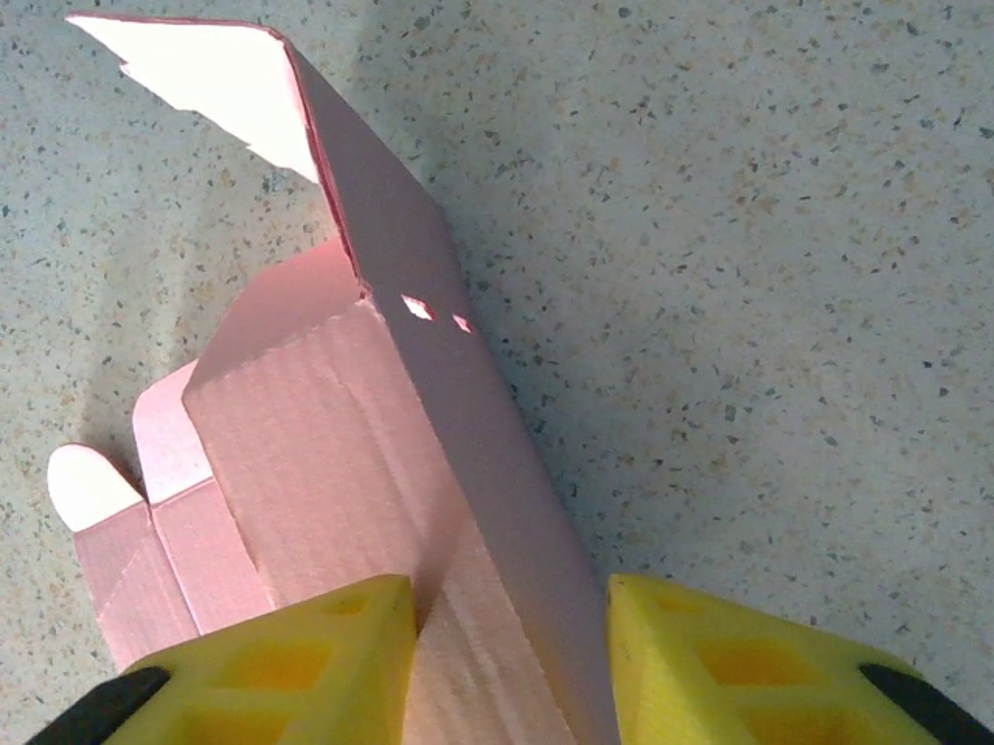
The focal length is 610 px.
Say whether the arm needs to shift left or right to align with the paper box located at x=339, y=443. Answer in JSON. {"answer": "left"}
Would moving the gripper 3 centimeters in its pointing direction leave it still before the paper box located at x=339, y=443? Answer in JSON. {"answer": false}
